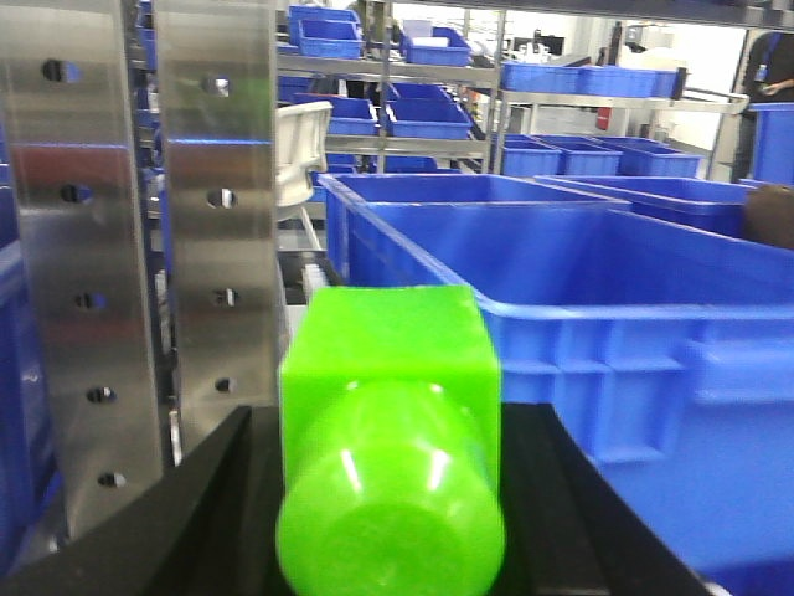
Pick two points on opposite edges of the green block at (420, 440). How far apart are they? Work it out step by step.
Actual size ≈ 3.2 cm
Endpoints: (283, 440), (499, 440)
Apparent size = 499 - 283 = 216 px
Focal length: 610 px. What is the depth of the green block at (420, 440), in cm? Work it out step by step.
Depth = focal length * actual size / apparent size = 610 * 3.2 / 216 = 9.0 cm
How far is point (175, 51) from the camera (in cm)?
25.6
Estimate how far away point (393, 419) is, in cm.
8.4
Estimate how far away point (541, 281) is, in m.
0.719
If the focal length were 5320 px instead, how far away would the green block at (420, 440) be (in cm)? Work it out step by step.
Depth = focal length * actual size / apparent size = 5320 * 3.2 / 216 = 78.8 cm
